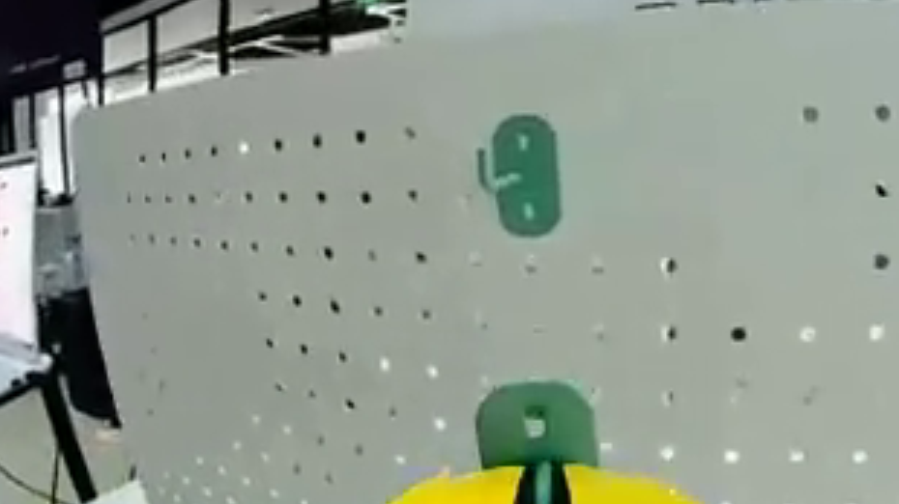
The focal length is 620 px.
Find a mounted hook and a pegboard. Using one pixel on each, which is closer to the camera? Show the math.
Mounted hook: pixel (517, 172), depth ≈ 23.3 cm
Pegboard: pixel (874, 311), depth ≈ 18.9 cm
Depths: 18.9 < 23.3
Closer: pegboard
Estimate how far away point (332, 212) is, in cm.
26.9
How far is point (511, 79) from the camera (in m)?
0.23
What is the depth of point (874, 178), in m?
0.18
